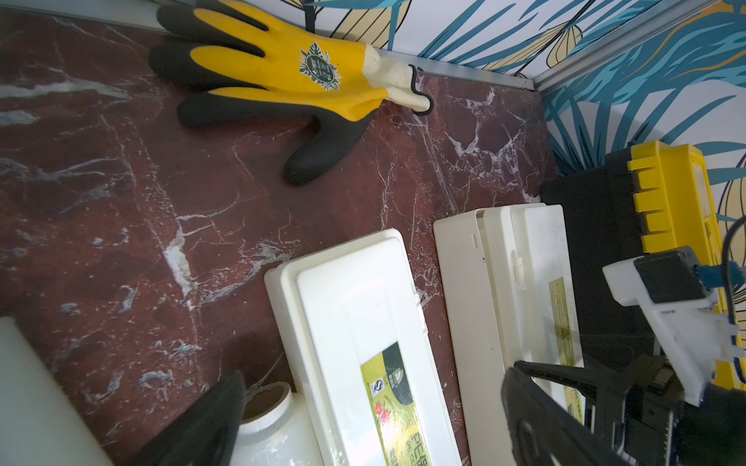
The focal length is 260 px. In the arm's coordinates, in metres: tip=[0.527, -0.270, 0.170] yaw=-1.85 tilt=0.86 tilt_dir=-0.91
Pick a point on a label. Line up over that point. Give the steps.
Label: at (384, 374)
Spot straight below the gripper: (313, 350)
Offset right in the image ≈ 0.045 m
Offset up in the image ≈ -0.018 m
Image right, in the arm's axes = (cos(yaw), sin(yaw)) = (cos(-1.85), sin(-1.85)) = (-0.276, -0.961)
Image up, in the arm's axes = (-sin(yaw), cos(yaw)) = (0.961, -0.276)
Move = offset right · image right + offset up · image up = 0.045 · (-0.276, -0.961) + (-0.018) · (0.961, -0.276) = (-0.030, -0.038) m
Target = tip + move = (0.527, -0.270) + (-0.030, -0.038) = (0.497, -0.308) m
Distance to move = √((-0.030)² + (-0.038)²) = 0.048 m
Lined up already (within 0.02 m)? 0.048 ≥ 0.02, so no
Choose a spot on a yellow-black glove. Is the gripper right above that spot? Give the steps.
Yellow-black glove: at (268, 68)
Spot straight below the gripper: (313, 350)
Offset right in the image ≈ -0.022 m
Offset up in the image ≈ 0.194 m
Image right, in the arm's axes = (cos(yaw), sin(yaw)) = (cos(-1.85), sin(-1.85)) = (-0.276, -0.961)
Image up, in the arm's axes = (-sin(yaw), cos(yaw)) = (0.961, -0.276)
Move = offset right · image right + offset up · image up = -0.022 · (-0.276, -0.961) + 0.194 · (0.961, -0.276) = (0.193, -0.032) m
Target = tip + move = (0.527, -0.270) + (0.193, -0.032) = (0.720, -0.302) m
Distance to move = √(0.193² + (-0.032)²) = 0.196 m
Lined up (within 0.02 m)? 0.196 ≥ 0.02, so no
